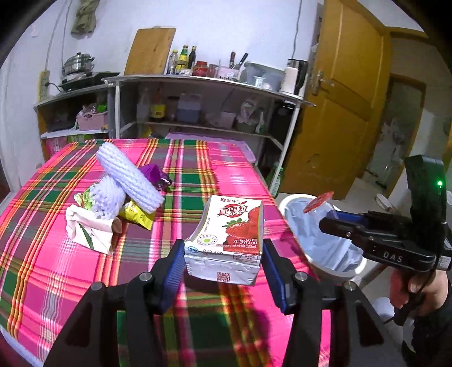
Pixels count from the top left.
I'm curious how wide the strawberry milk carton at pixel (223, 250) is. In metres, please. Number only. 0.048
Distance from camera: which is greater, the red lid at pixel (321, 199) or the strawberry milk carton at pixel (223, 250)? red lid
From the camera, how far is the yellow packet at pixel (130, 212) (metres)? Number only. 0.206
